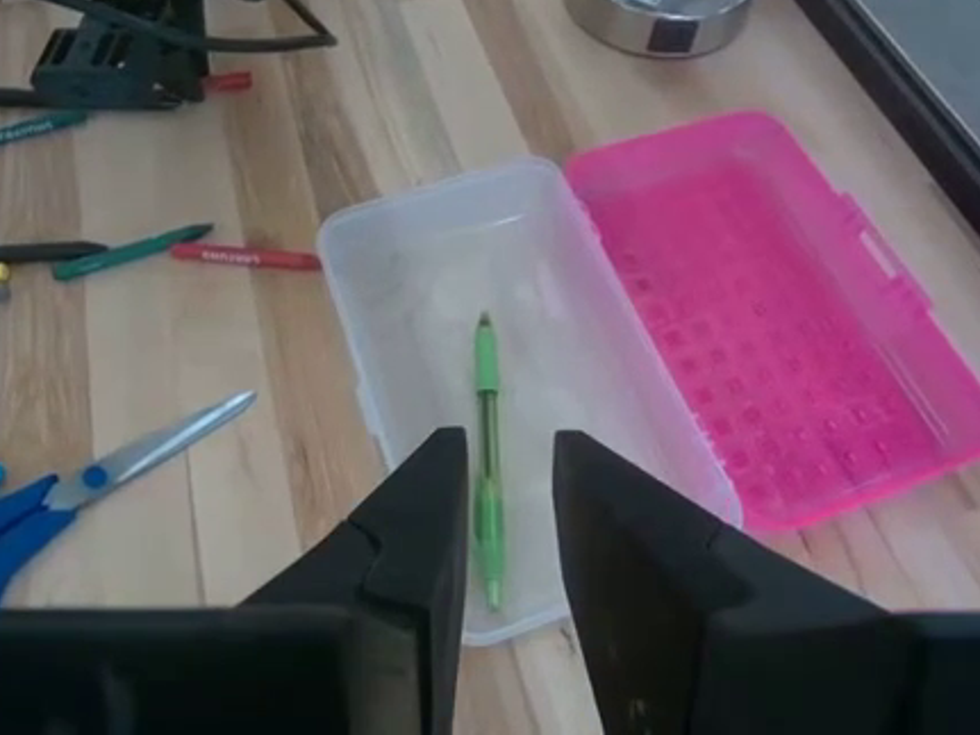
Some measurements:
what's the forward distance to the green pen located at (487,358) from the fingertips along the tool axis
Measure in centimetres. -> 24.1cm.
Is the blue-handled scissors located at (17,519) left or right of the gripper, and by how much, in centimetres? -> 20.0cm to the left.
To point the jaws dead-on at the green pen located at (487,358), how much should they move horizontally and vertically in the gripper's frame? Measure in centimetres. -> 1.1cm to the right / 8.4cm down.
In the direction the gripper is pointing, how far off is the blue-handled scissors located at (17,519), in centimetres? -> 18.1cm.
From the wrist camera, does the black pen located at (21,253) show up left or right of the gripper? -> Left.
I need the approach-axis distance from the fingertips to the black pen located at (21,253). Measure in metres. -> 0.292m.
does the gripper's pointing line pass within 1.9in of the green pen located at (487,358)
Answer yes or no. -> No.
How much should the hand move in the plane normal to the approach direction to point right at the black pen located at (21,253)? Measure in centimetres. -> 23.9cm to the left / 4.4cm down.
